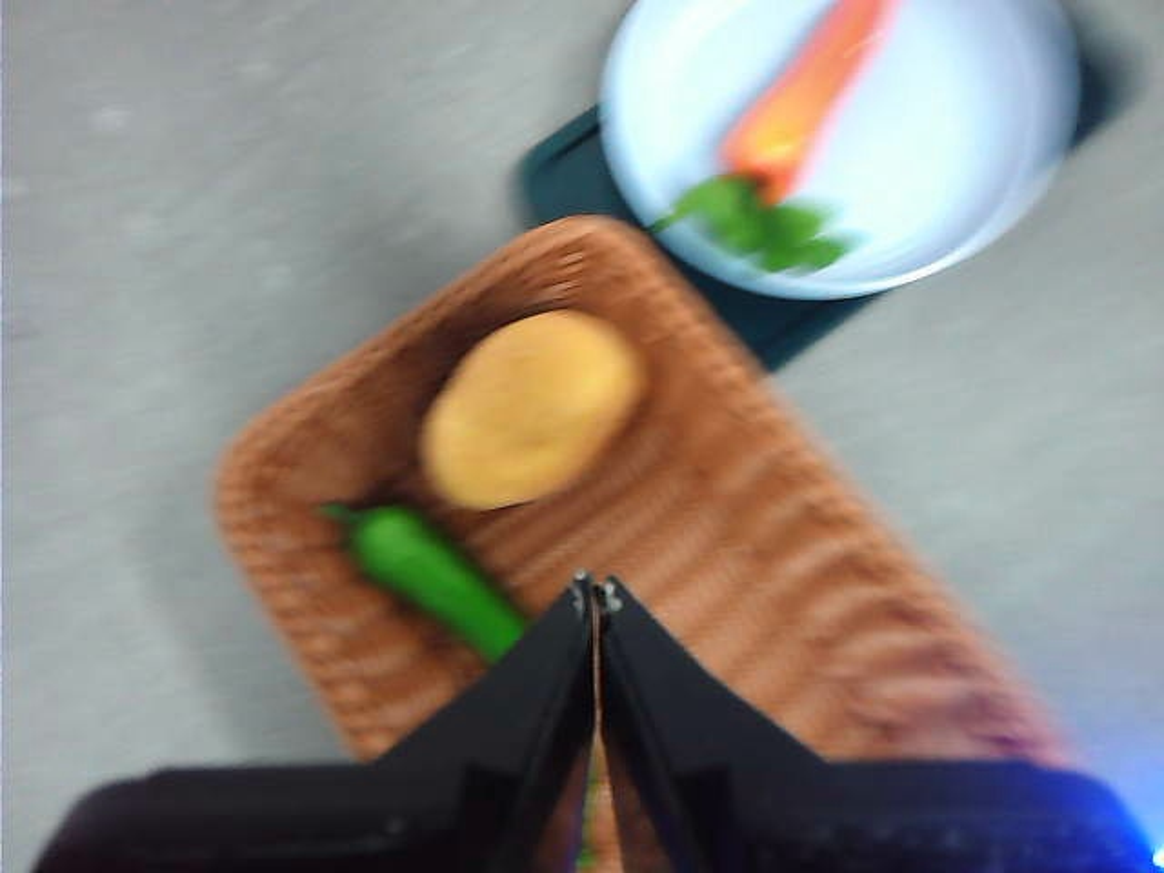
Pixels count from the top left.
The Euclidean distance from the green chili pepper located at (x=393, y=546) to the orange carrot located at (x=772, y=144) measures 0.240 metres.
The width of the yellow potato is 0.064 metres.
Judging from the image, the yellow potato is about 0.095 metres long.
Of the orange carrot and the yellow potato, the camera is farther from the orange carrot.
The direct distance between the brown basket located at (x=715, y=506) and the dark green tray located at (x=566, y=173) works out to 0.183 metres.
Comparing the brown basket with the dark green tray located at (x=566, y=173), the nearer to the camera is the brown basket.
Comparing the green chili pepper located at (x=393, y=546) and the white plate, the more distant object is the white plate.
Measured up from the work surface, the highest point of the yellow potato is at 0.071 metres.
